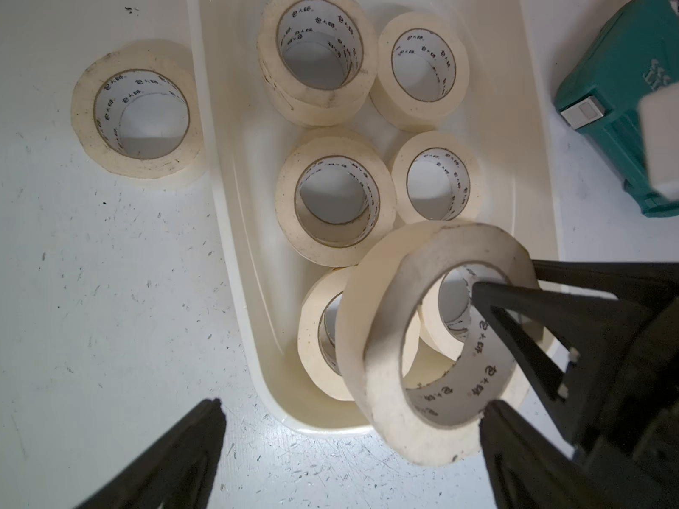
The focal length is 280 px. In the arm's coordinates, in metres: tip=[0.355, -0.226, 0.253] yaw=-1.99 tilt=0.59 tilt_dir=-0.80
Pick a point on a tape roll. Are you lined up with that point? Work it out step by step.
Tape roll: pixel (384, 352)
Spot straight below the gripper: (310, 328)
Error right in the picture ≈ 0.023 m
Error up in the picture ≈ 0.010 m (measured in the arm's xy plane; from this camera angle, the point appears below the landing spot)
Picture right, in the arm's axes = (cos(yaw), sin(yaw)) = (cos(-1.99), sin(-1.99)) = (-0.407, -0.913)
Picture up, in the arm's axes = (-sin(yaw), cos(yaw)) = (0.913, -0.407)
Move = error right * picture right + error up * picture up = 0.023 * (-0.407, -0.913) + 0.010 * (0.913, -0.407) = (0.000, -0.025) m
Goal = tip + move = (0.355, -0.226) + (0.000, -0.025) = (0.355, -0.251) m
Distance to move = sqrt(0.000^2 + (-0.025)^2) = 0.025 m
Lined up (within 0.02 m)? 0.025 >= 0.02, so no
